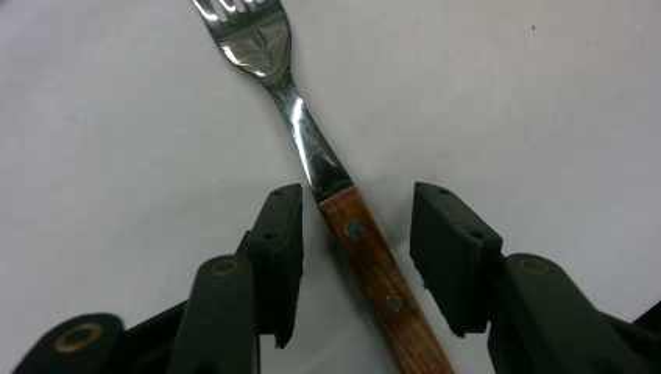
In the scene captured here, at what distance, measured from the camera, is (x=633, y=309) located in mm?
120

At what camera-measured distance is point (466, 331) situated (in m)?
0.074

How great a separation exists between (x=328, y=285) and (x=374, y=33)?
8.5 cm

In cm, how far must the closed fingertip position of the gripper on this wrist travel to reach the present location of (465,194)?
3.7

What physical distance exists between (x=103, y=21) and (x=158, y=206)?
0.201 feet

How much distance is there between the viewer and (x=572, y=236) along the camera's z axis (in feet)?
0.383

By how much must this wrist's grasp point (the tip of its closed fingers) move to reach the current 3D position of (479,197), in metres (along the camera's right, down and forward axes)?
(0.041, -0.004, 0.001)

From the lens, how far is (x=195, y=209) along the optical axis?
0.111 metres

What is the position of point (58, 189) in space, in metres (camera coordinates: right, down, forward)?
(-0.088, 0.001, 0.109)

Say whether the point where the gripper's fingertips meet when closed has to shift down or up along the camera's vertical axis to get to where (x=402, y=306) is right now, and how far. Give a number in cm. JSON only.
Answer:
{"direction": "down", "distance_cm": 2.9}

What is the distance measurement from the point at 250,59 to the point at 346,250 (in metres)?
0.065

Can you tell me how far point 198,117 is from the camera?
10.9 centimetres

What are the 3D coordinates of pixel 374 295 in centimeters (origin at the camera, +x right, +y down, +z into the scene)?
(1.4, 3.3, 10.3)

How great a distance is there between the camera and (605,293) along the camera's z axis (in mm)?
119

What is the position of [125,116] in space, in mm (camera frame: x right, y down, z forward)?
(-66, -23, 109)

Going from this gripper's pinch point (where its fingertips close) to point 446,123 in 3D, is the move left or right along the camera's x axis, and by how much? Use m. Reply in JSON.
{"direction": "right", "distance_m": 0.029}

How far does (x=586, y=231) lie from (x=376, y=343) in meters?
0.083

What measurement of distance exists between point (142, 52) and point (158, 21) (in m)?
0.011

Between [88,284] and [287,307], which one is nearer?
[287,307]

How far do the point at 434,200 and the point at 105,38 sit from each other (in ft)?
0.368

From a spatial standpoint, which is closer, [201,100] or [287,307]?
[287,307]

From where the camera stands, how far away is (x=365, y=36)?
110 millimetres

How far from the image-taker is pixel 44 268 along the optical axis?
11.0cm

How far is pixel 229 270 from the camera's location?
64mm

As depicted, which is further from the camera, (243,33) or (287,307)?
(243,33)
